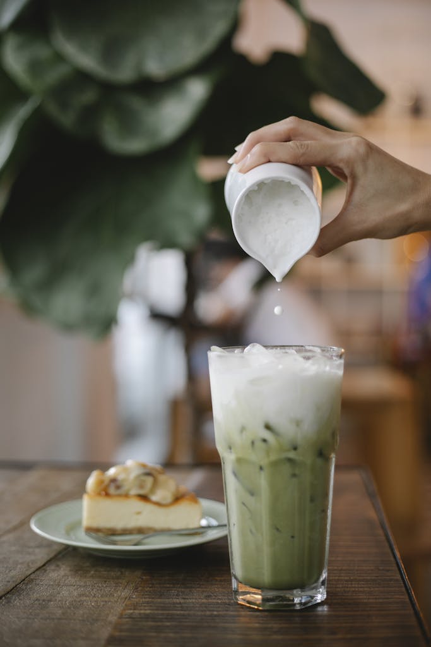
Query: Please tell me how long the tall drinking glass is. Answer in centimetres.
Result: 16.8 centimeters
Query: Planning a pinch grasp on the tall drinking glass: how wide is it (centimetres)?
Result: 7.0 centimeters
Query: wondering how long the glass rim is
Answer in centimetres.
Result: 8.9 centimeters
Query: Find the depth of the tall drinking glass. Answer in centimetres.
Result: 76.8 centimeters
